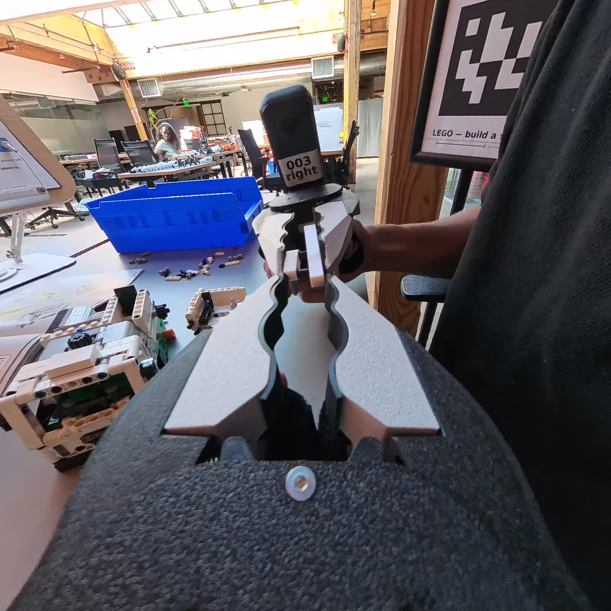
1. Is the separation between the surface at (x=422, y=291) and the camera under 26 cm? Yes or no?
No
2. What's the depth to the surface at (x=55, y=215) in centimeters? Just the number.
396.7
3. Find the depth of the surface at (x=605, y=191). Use centimeters. Just the number.
14.3
4. Tell me how far it is between the surface at (x=605, y=191) and the surface at (x=321, y=226). Use centimeters. Just the number.
16.1
5. Tell which is farther away: the surface at (x=321, y=226) or the surface at (x=521, y=584).
surface at (x=321, y=226)
6. What's the z-distance of the surface at (x=44, y=541) from the camera in centimeters? Just the number.
14.5
7. At what distance from the camera does the surface at (x=277, y=513) appear in centimeters? Just the number.
4.6
